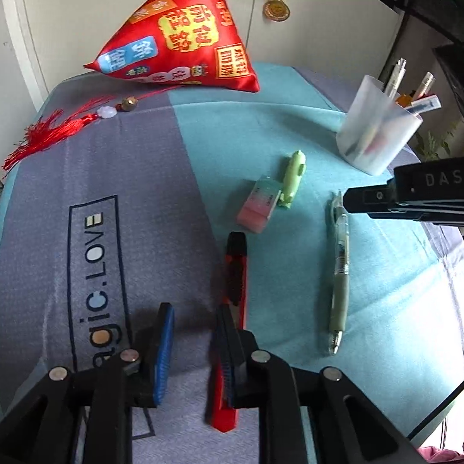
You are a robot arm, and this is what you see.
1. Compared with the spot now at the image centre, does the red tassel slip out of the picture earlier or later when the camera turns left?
Later
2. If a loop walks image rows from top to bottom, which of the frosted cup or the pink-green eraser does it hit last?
The pink-green eraser
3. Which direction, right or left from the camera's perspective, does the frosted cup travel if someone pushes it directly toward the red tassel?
Left
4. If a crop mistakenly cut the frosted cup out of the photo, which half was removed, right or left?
Right
